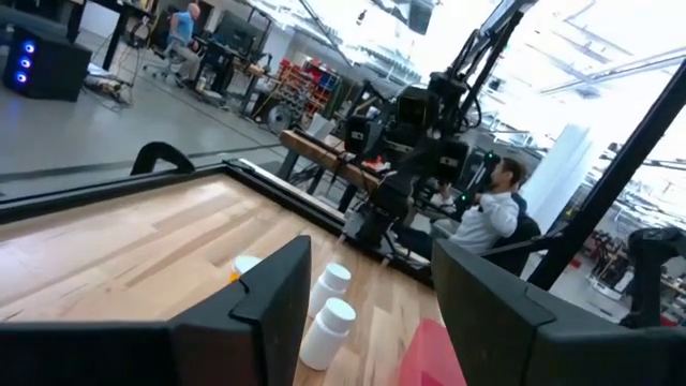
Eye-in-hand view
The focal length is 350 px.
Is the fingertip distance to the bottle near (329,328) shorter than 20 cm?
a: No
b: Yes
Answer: a
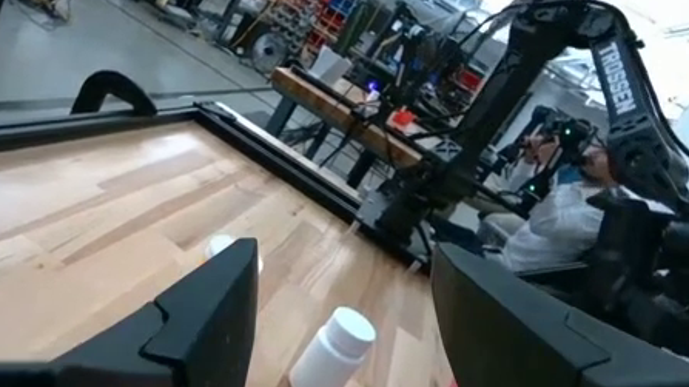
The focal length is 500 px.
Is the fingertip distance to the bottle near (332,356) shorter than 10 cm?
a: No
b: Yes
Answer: a
